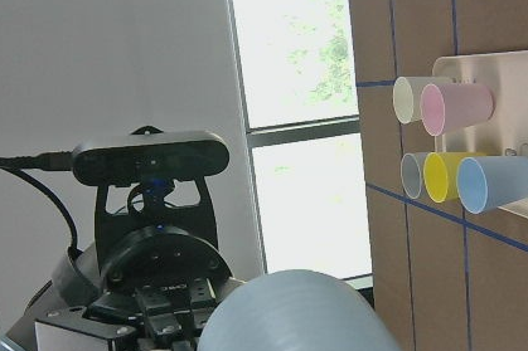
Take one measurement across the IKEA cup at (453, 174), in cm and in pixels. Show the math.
Actual size: about 6.7 cm
Edges: (453, 152), (453, 198)
Size in pixels = 198 - 152 = 46 px
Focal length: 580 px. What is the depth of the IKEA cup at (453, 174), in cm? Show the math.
Depth = focal length * actual size / size in pixels = 580 * 6.7 / 46 = 84.5 cm
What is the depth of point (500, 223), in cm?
87.9
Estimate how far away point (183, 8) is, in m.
2.368
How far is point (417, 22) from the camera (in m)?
1.032
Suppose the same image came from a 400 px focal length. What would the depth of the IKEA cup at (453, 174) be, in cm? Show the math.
Depth = focal length * actual size / size in pixels = 400 * 6.7 / 46 = 58.3 cm
